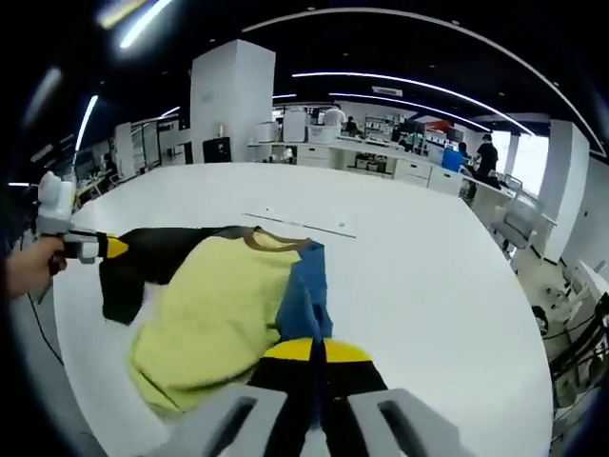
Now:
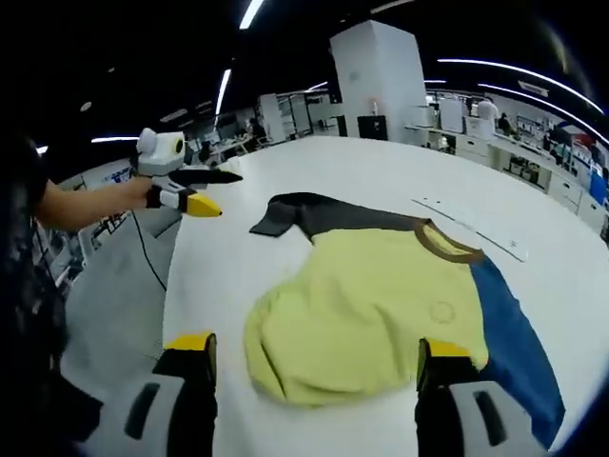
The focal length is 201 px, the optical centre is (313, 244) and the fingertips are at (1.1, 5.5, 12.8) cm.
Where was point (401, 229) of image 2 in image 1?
[231, 238]
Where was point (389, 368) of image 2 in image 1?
[243, 352]
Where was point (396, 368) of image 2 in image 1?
[248, 350]
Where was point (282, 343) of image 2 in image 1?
[156, 364]
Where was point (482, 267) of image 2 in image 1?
[308, 249]
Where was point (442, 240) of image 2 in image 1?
[269, 239]
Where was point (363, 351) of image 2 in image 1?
[216, 346]
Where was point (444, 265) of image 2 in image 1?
[272, 256]
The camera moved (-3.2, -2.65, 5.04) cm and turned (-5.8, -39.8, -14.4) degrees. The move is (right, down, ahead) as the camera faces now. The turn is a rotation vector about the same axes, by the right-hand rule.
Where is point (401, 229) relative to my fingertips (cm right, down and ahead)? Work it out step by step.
Match in image 1: (231, 238)
Lens distortion: too large to triangulate
Estimated depth ~ 33.3 cm
Right of the camera ~ 15.6 cm
Down from the camera ~ -2.6 cm
Offset = (right, down, depth) - fingertips = (15.6, -2.6, 33.3) - (1.1, 5.5, 12.8) = (14.5, -8.1, 20.5) cm
Would closing now pinch that exact spot? no
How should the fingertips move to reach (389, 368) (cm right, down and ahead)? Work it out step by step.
Match in image 1: (243, 352)
Lens distortion: too large to triangulate
Estimated depth ~ 15.8 cm
Right of the camera ~ 7.4 cm
Down from the camera ~ 12.1 cm
Offset = (right, down, depth) - fingertips = (7.4, 12.1, 15.8) - (1.1, 5.5, 12.8) = (6.3, 6.6, 3.0) cm
Would closing now pinch that exact spot? no
